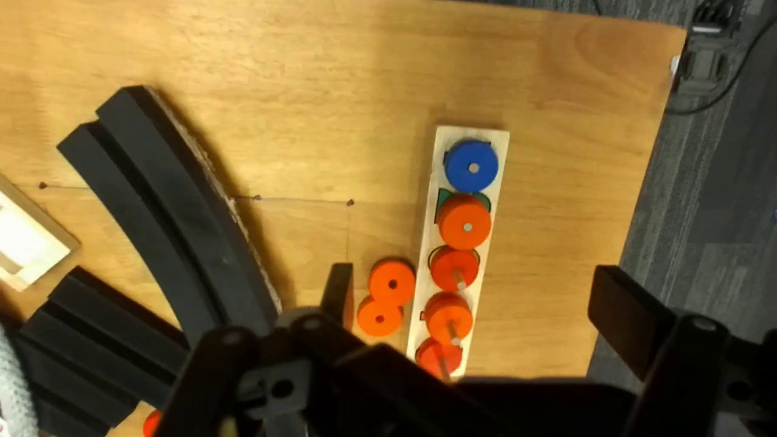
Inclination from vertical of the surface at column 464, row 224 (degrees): 88
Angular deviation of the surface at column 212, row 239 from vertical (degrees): 81
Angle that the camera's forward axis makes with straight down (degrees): 21
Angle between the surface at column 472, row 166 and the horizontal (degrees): 4
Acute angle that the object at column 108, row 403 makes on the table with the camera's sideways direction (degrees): 47
